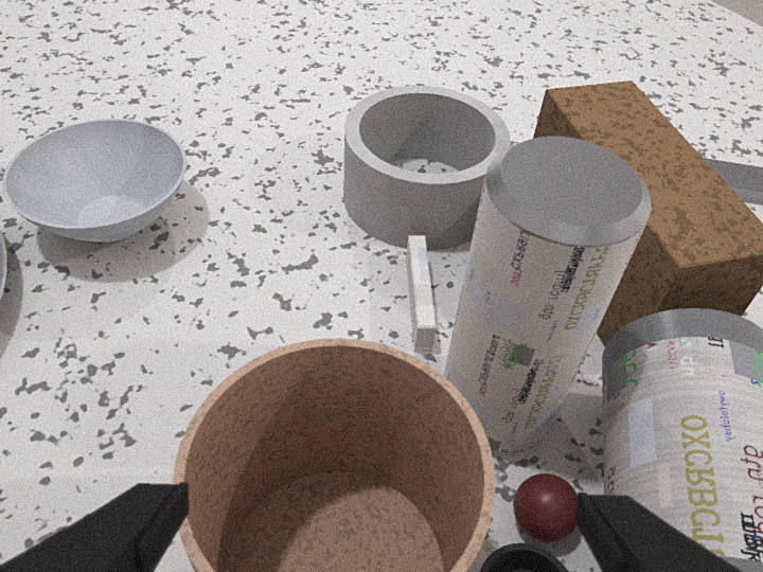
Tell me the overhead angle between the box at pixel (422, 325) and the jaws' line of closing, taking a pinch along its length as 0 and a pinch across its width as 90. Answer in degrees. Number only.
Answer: 86
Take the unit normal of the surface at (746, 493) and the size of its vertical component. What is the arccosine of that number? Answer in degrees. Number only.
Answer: 2
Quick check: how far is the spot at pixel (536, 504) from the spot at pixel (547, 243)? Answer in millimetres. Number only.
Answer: 111
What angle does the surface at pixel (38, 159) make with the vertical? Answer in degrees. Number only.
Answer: 30
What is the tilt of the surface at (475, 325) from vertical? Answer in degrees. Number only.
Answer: 0
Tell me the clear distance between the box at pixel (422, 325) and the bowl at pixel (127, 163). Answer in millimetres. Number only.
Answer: 122
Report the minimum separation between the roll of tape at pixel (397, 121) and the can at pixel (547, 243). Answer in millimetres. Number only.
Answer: 77
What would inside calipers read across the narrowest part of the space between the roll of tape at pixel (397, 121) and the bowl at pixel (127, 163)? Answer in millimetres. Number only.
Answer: 86
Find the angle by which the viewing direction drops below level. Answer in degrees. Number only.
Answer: 48
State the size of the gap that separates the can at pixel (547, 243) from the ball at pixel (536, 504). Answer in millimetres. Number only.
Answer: 17
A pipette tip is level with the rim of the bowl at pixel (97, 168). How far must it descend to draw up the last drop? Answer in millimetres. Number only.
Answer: 34
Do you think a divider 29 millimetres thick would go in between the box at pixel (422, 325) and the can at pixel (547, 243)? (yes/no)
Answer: No.
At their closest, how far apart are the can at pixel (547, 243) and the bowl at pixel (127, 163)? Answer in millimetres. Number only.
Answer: 162
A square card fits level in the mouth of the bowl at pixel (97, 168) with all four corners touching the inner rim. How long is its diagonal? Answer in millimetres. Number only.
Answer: 88
